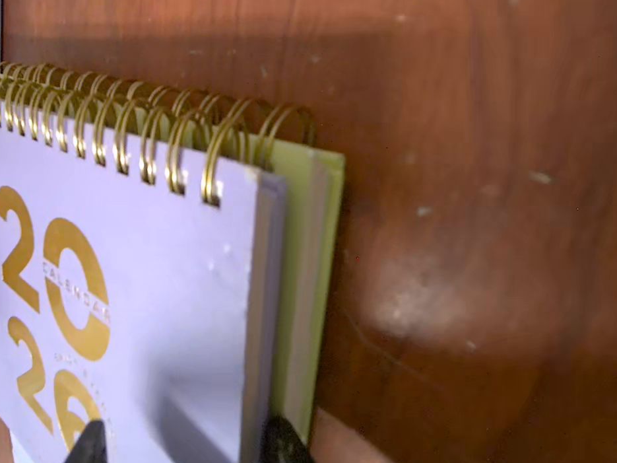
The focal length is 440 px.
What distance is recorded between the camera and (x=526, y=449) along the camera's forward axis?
87 mm

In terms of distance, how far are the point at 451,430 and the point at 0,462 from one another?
1.023 feet

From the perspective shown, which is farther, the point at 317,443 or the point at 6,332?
the point at 6,332

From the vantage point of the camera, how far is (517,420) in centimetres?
8.7

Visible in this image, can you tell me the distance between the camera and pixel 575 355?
0.262 ft

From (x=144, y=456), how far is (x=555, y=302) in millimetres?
93

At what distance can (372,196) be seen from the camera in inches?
3.49

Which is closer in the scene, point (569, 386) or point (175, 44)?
point (569, 386)

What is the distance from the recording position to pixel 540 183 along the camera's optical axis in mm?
75

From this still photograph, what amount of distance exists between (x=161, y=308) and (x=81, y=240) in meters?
0.031

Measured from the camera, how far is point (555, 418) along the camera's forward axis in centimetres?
8.4

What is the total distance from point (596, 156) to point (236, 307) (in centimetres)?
5.6

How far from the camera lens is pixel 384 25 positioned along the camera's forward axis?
0.079 metres

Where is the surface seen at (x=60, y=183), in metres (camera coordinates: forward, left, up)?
(0.104, 0.064, 0.011)

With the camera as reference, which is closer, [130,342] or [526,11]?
[526,11]

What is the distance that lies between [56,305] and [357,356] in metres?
0.086

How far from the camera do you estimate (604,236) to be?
74 mm

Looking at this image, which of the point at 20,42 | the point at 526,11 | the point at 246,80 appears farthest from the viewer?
the point at 20,42

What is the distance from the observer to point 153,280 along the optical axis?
92 millimetres

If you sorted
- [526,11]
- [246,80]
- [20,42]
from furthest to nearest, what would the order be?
[20,42], [246,80], [526,11]

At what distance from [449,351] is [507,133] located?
1.44 inches

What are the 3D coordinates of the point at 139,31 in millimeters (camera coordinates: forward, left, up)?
(108, 45, 50)

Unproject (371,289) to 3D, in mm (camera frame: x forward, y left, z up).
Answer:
(94, -11, -10)
